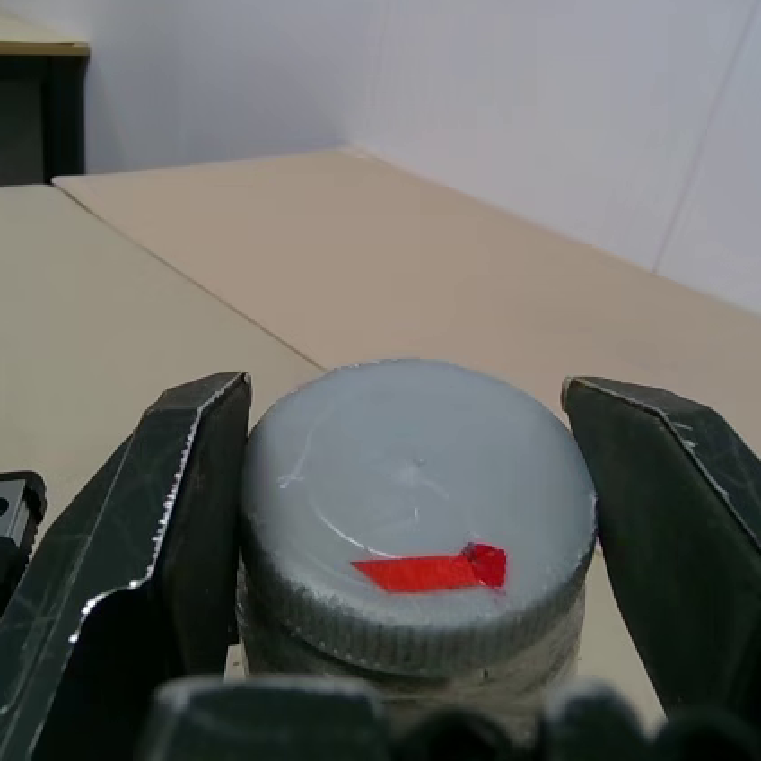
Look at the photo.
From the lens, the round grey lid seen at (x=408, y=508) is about 3.0 in away.
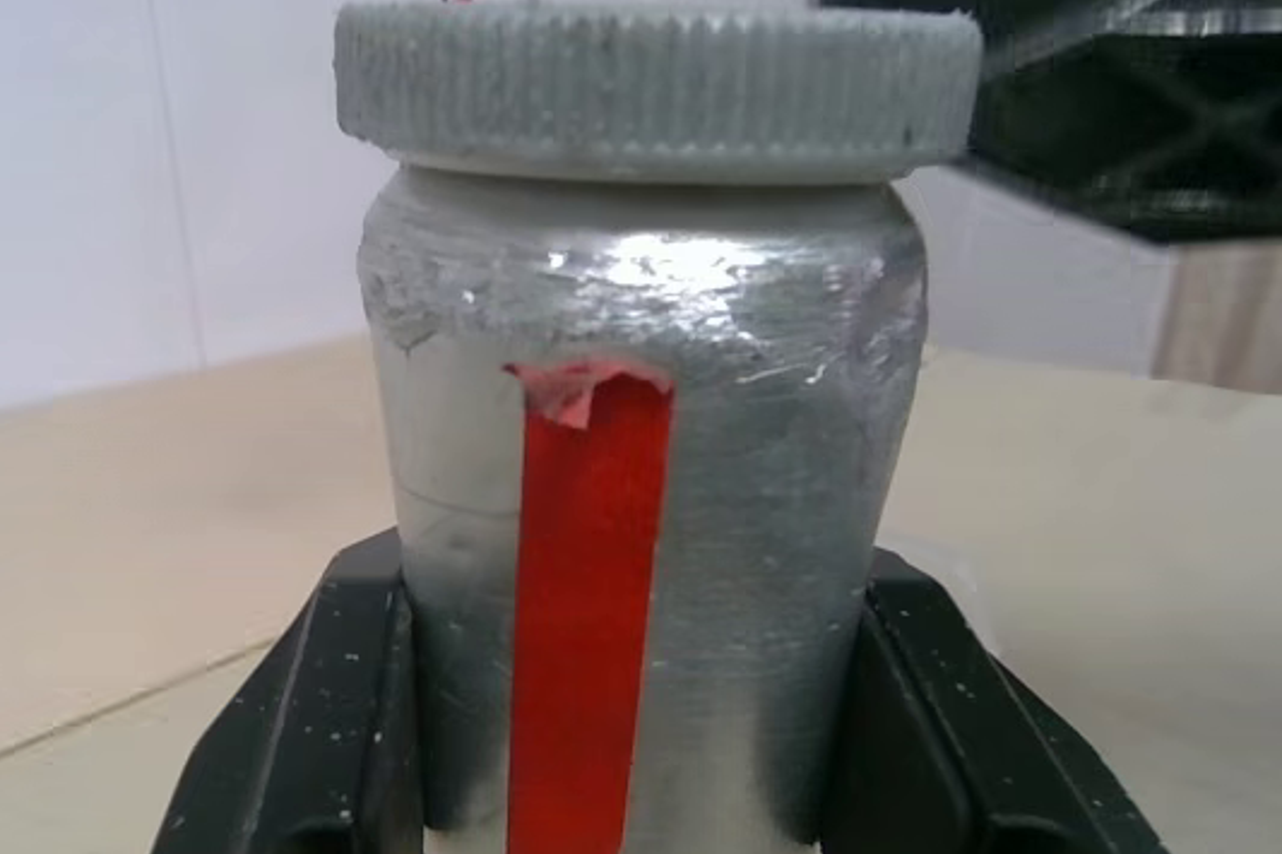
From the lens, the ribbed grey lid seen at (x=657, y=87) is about 2.2 in away.
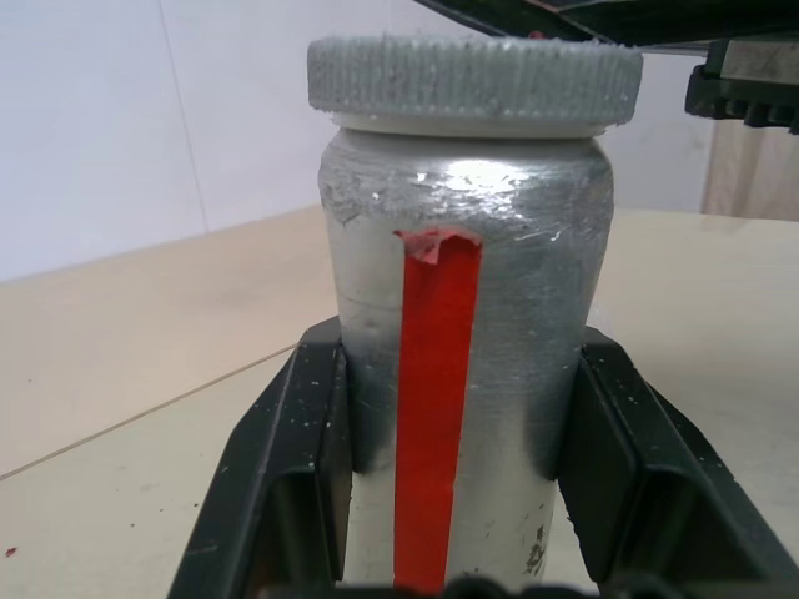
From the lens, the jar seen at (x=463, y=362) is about 2.5 in away.
